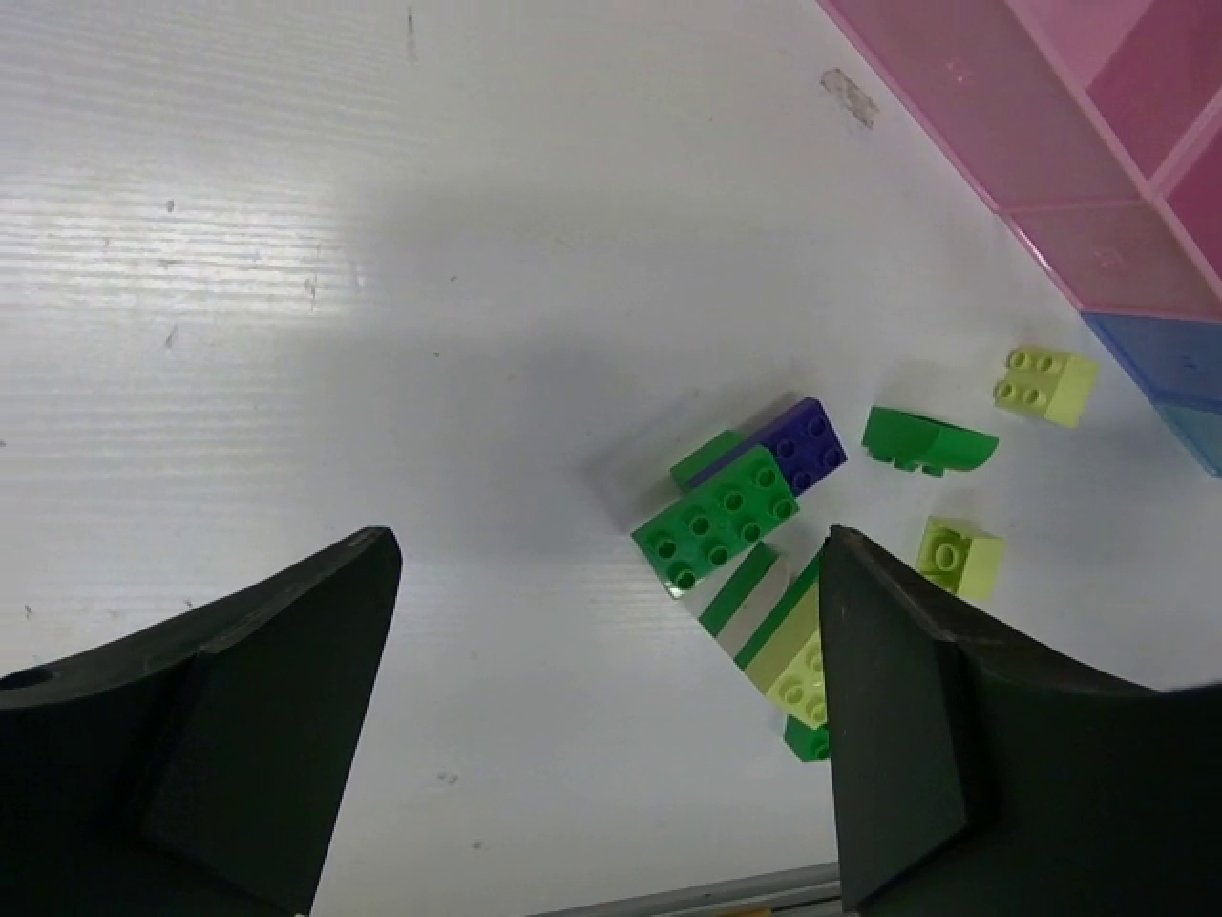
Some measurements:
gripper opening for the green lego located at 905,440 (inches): 0.9
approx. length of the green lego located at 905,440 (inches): 2.1
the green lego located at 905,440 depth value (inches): 12.7
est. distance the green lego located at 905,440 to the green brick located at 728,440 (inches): 3.0
